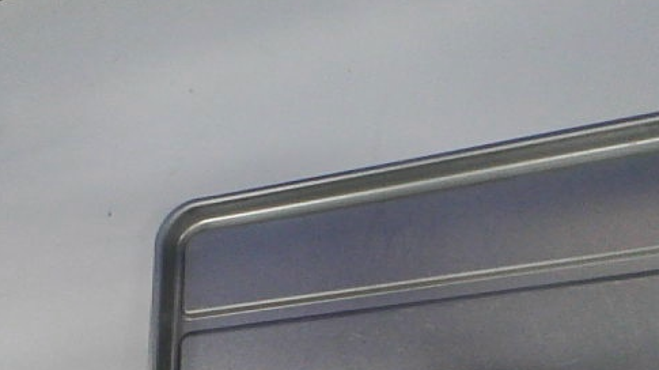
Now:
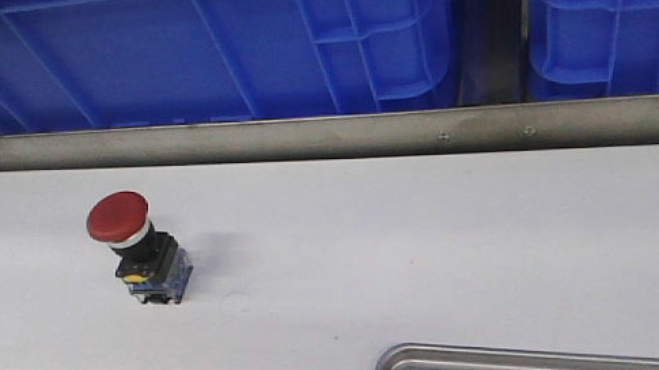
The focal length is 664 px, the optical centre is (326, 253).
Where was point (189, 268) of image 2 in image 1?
out of view
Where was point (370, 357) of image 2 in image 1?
[152, 229]
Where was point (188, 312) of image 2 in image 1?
out of view
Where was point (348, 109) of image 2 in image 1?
out of view
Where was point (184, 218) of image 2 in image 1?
out of view
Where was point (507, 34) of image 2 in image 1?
out of view
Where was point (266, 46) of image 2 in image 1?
out of view
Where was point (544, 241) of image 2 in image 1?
[351, 23]
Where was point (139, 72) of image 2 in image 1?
out of view
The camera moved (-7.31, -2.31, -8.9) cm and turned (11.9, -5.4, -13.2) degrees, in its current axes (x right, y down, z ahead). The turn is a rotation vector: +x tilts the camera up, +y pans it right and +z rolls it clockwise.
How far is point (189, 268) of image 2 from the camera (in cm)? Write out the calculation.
Match in image 1: out of view, so can't triangulate
Estimated depth ≈ 44.1 cm
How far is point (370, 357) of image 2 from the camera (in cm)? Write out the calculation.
Match in image 1: (152, 229)
Lens distortion: small
Without the rotation = (152, 229) rotated by (-11.9, 5.4, 13.2) degrees = (210, 334)
Disparity in x = 210 - 370 = -160 px
Pixels from centre = 210 - 326 = -116 px
Depth = (focal length × move right - pixels from centre × move ahead) / disparity = (664 × (-7.31) - (-116) × (-8.9)) / (-160) = (-4853.84 - 1032.4) / (-160) = -5886.24 / (-160) = 36.8 cm
